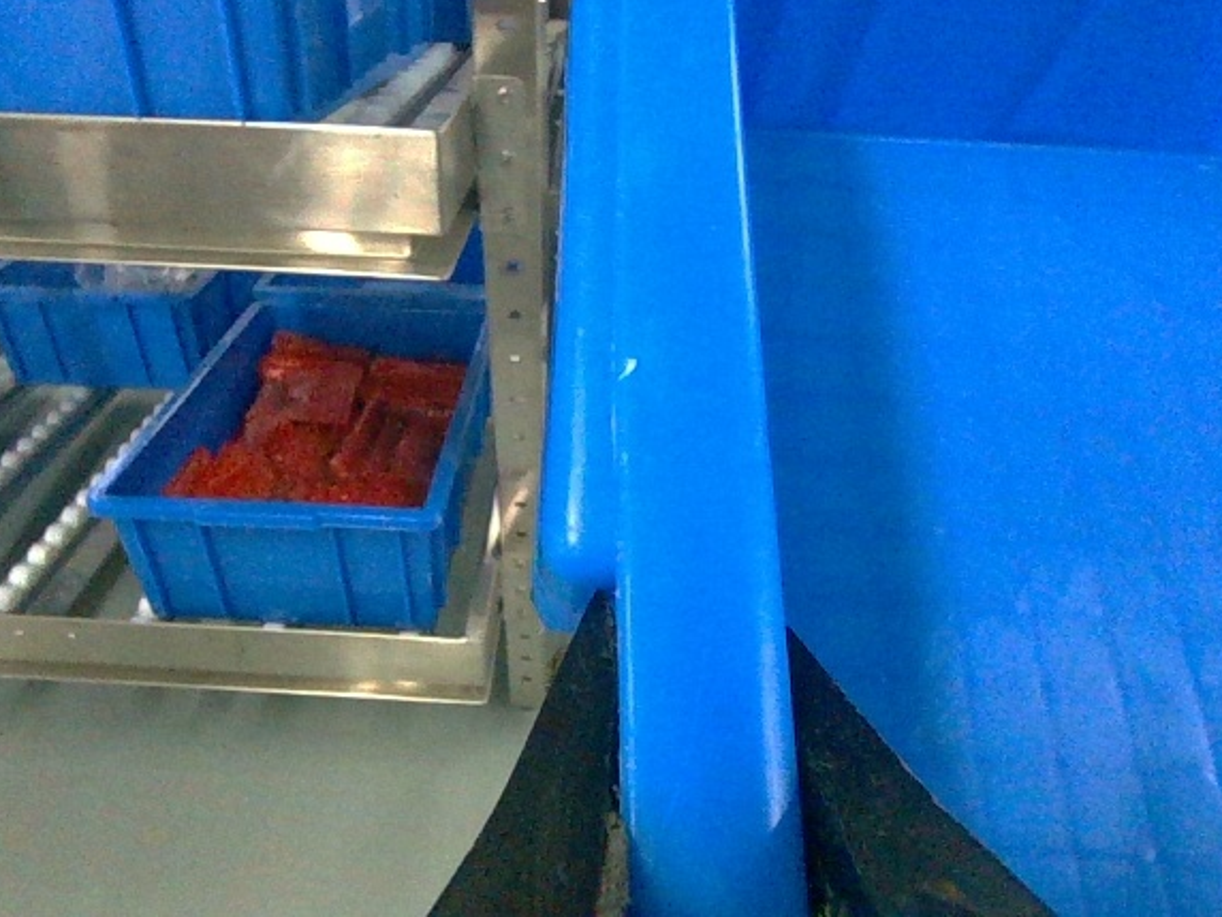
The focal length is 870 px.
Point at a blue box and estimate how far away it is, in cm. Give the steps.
Position in the image: (210, 558)
Opposite edges: (135, 444), (475, 460)
Apparent span = sqrt((475 - 135)**2 + (460 - 444)**2) = 340 px
Real span ~ 36.5 cm
Distance from the camera = focal length * real span / apparent span = 870 * 36.5 / 340 = 93.4 cm
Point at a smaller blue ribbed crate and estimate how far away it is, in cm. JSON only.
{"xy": [63, 330], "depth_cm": 124.7}
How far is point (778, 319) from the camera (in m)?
0.283
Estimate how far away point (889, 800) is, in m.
0.068
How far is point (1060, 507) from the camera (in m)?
0.258
